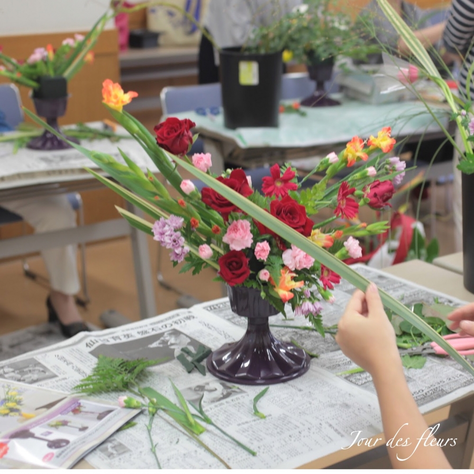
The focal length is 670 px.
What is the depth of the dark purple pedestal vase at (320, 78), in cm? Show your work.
Endpoints: (326, 59), (326, 106)
Real span ~ 19.8 cm
Apparent span = 106 - 59 = 47 px
Depth = focal length * real span / apparent span = 670 * 19.8 / 47 = 282.3 cm
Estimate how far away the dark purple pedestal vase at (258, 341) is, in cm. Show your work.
Endpoints: (206, 361), (310, 361)
Real span ~ 15.3 cm
Apparent span = 310 - 206 = 104 px
Depth = focal length * real span / apparent span = 670 * 15.3 / 104 = 98.6 cm
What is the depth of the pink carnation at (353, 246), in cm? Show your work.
Endpoints: (349, 236), (360, 257)
Real span ~ 3.3 cm
Apparent span = sqrt((360 - 349)**2 + (257 - 236)**2) = 24 px
Depth = focal length * real span / apparent span = 670 * 3.3 / 24 = 92.1 cm
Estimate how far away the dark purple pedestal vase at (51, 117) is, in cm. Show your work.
Endpoints: (52, 99), (52, 150)
Real span ~ 16.9 cm
Apparent span = 150 - 99 = 51 px
Depth = focal length * real span / apparent span = 670 * 16.9 / 51 = 222.0 cm
